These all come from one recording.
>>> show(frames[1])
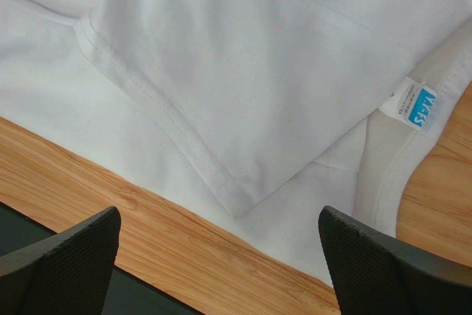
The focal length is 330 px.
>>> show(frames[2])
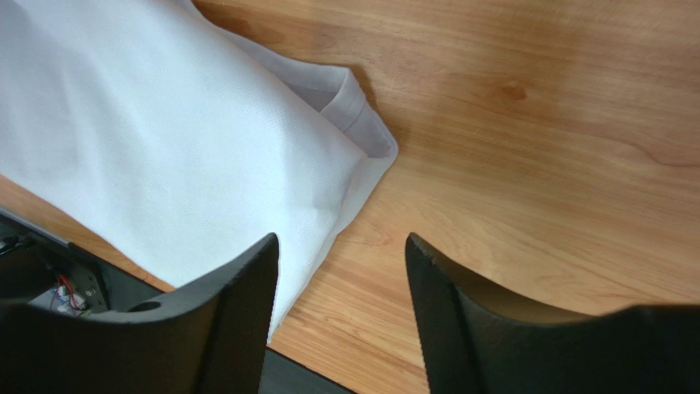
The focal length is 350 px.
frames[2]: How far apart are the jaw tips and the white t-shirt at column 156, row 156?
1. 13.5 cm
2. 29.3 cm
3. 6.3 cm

1.

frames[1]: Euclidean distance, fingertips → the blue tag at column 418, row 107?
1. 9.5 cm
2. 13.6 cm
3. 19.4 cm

2.

